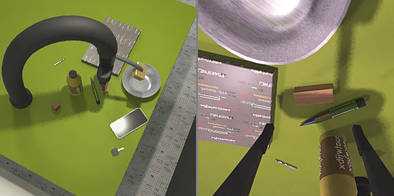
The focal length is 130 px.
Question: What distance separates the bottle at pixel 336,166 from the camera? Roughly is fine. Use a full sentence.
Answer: The bottle at pixel 336,166 appears at a camera distance of 19 centimeters.

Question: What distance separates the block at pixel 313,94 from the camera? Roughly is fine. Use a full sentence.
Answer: The block at pixel 313,94 appears at a camera distance of 19 centimeters.

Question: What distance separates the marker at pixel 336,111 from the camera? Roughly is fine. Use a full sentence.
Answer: The marker at pixel 336,111 appears at a camera distance of 21 centimeters.

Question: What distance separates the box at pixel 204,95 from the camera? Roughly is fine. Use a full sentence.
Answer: The box at pixel 204,95 appears at a camera distance of 21 centimeters.

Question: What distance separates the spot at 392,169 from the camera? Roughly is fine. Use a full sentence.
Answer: The spot at 392,169 appears at a camera distance of 30 centimeters.

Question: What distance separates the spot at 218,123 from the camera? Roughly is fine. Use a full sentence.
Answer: The spot at 218,123 appears at a camera distance of 24 centimeters.

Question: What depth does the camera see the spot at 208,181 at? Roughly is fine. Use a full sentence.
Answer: Relative to the camera, the spot at 208,181 sits at a depth of 45 centimeters.

